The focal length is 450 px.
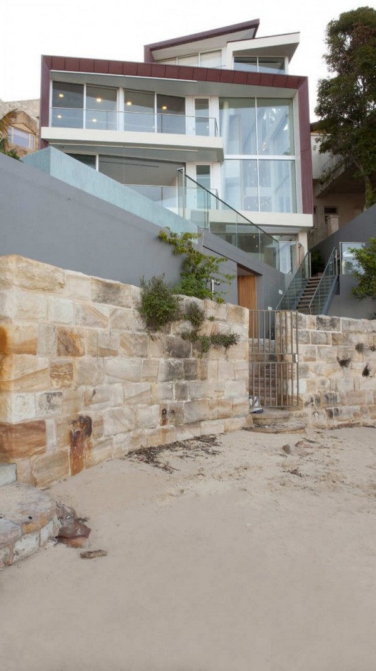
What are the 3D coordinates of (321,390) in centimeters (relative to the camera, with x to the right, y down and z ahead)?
(264, 107, 881)

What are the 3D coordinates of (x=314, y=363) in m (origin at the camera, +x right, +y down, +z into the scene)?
(2.47, 0.54, 8.73)

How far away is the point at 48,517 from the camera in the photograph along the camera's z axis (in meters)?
3.22

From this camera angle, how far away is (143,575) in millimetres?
2955

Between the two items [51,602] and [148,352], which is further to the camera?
[148,352]

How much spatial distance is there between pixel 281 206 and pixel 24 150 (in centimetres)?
1655

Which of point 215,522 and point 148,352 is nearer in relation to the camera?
point 215,522

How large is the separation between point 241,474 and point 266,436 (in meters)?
2.09

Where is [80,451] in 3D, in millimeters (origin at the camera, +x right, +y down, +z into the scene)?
(-1078, 1163, 4484)

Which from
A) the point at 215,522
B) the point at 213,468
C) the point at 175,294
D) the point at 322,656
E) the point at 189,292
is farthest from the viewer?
the point at 189,292

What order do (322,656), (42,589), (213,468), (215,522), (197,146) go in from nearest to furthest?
(322,656) → (42,589) → (215,522) → (213,468) → (197,146)

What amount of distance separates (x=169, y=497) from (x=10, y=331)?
211 centimetres

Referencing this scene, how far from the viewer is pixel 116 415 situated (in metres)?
5.07

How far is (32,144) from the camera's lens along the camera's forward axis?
29.5 m

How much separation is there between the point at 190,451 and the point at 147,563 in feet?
8.72

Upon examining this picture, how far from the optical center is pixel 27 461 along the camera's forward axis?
390 cm

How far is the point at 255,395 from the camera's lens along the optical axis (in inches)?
347

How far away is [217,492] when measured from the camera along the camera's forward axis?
14.6ft

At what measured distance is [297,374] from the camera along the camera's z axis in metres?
8.38

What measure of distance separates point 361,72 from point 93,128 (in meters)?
12.8

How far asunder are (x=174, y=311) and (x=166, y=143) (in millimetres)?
12851

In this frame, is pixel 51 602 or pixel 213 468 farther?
pixel 213 468

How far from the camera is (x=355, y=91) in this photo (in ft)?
67.6
